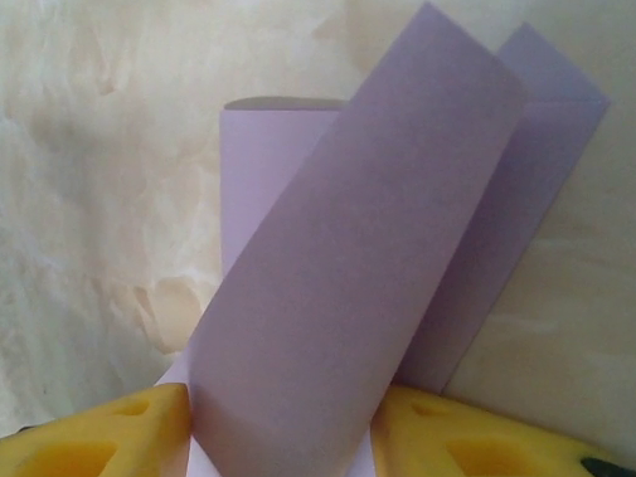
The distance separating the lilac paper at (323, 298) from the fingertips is 0.029 m.
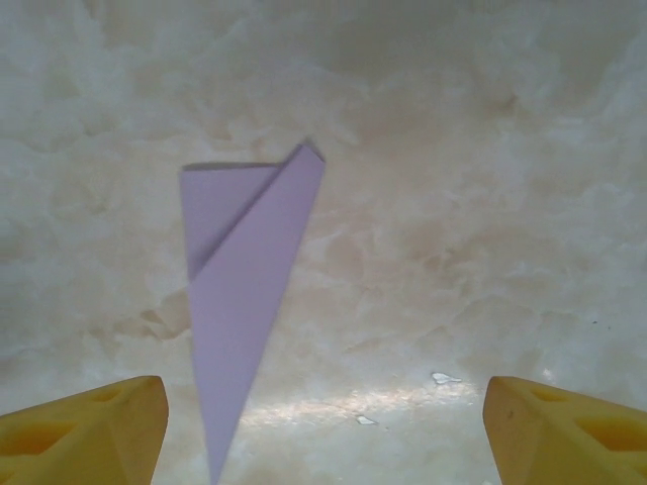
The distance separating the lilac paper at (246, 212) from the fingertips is 0.150 m.
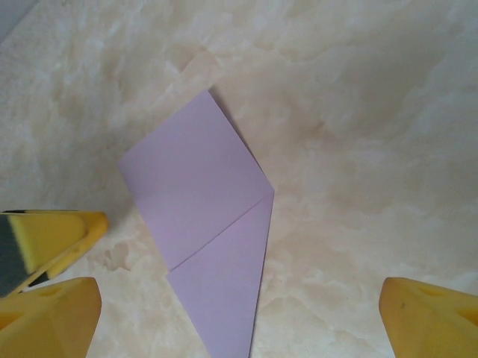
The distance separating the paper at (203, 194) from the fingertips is 0.137 m.
